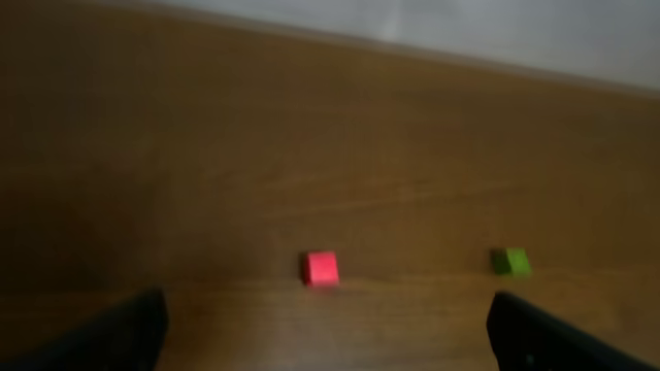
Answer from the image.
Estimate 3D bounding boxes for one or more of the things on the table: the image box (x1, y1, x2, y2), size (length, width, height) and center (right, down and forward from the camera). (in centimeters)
green cube: [491, 248, 532, 276], [3.3, 2.7, 2.7], [21.1, 9.1, 39.7] cm

